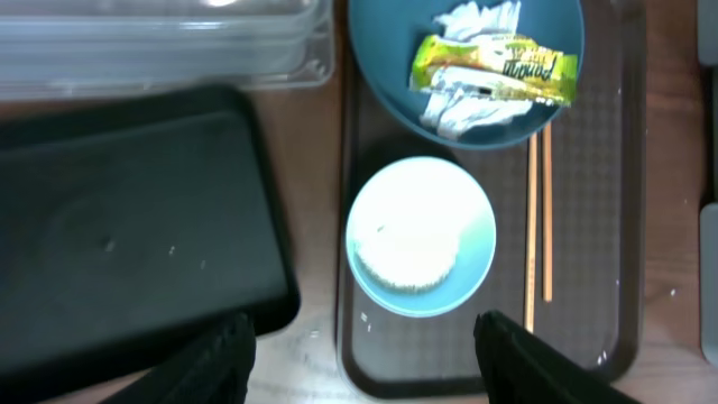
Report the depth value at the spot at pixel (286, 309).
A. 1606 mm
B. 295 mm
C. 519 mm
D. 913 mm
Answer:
B.
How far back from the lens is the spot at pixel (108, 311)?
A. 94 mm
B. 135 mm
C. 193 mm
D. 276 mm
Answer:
D.
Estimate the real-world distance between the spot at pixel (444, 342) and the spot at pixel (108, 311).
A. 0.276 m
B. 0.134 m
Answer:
A.
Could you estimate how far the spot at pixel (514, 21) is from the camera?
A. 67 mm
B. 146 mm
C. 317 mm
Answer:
C.
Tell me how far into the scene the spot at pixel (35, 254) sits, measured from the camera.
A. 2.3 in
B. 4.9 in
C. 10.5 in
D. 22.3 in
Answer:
C.
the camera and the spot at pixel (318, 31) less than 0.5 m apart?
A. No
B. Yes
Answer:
B.
